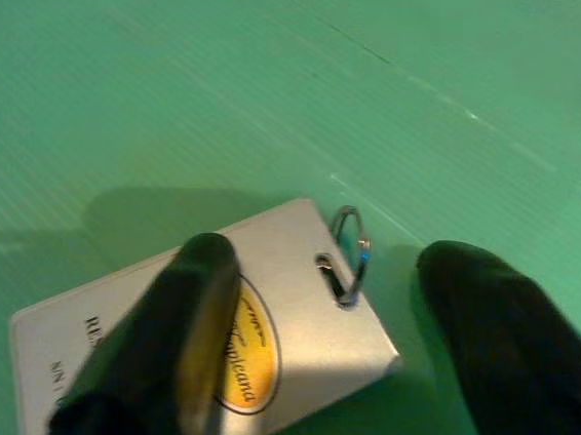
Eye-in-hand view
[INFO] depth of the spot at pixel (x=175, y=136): 14.0 centimeters
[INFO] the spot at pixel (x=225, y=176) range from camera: 13.3 centimeters
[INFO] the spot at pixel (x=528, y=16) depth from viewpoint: 16.3 centimeters
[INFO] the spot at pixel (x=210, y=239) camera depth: 11.2 centimeters
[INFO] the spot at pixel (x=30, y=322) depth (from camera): 9.9 centimeters
